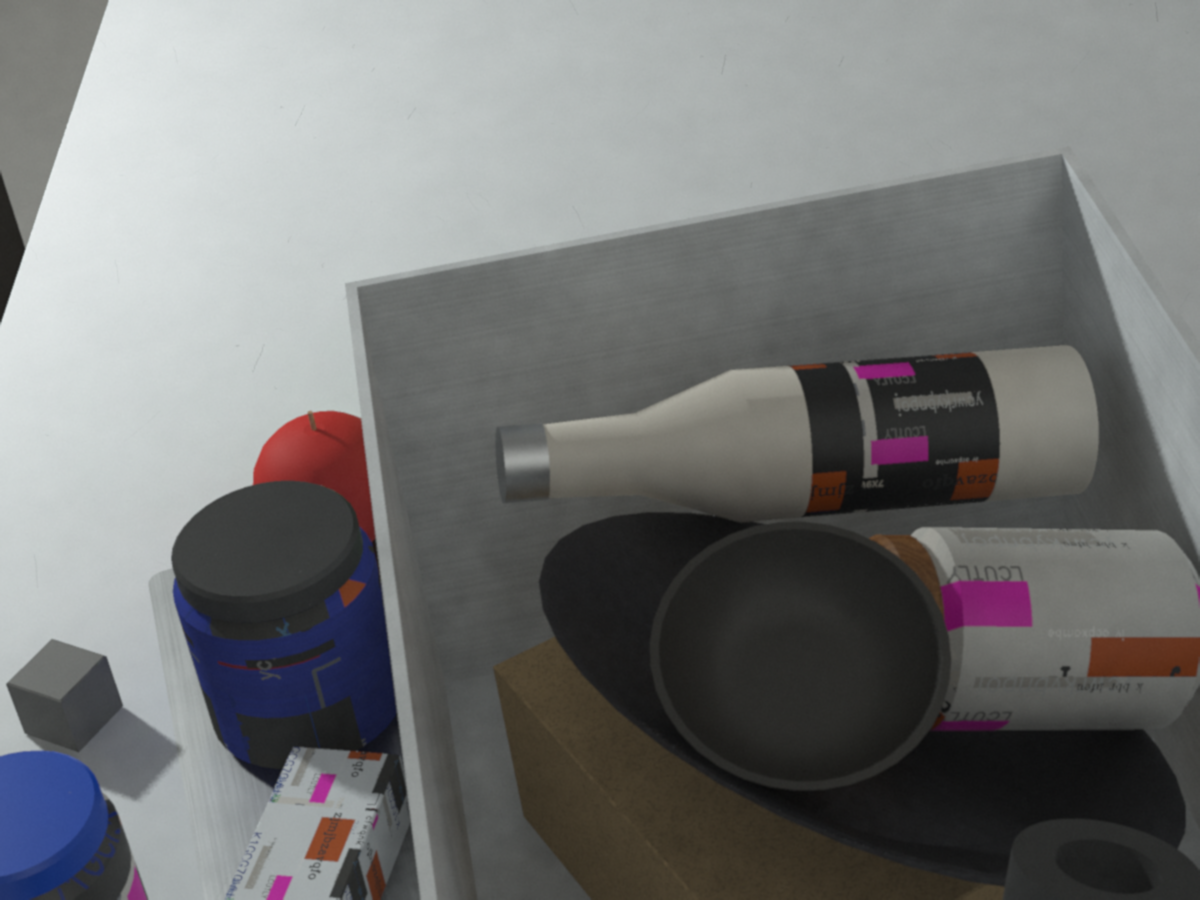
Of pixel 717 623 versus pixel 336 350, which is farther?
pixel 336 350

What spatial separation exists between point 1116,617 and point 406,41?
90.0 centimetres

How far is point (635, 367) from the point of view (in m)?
0.97

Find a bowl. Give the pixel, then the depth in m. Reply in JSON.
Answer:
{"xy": [800, 655], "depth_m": 0.801}

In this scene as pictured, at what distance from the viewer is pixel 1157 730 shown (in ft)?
3.16

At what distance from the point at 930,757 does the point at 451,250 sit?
615mm

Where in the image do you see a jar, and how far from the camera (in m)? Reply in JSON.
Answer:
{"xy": [285, 621], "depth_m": 0.974}

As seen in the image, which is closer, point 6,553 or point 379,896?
point 379,896

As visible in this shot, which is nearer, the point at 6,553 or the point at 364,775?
the point at 364,775

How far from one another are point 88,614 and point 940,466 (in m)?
0.46

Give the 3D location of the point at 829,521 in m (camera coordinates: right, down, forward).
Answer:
(0.103, 0.032, 1.034)

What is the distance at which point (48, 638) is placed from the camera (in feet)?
3.68

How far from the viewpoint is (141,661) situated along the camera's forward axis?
43.26 inches

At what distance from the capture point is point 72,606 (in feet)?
3.73

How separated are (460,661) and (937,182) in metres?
0.31

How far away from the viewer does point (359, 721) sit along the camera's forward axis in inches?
40.02

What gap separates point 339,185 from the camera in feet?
4.72

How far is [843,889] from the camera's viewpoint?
2.666 ft

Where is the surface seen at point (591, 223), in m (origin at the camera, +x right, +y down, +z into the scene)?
(-0.005, -0.134, 1.365)
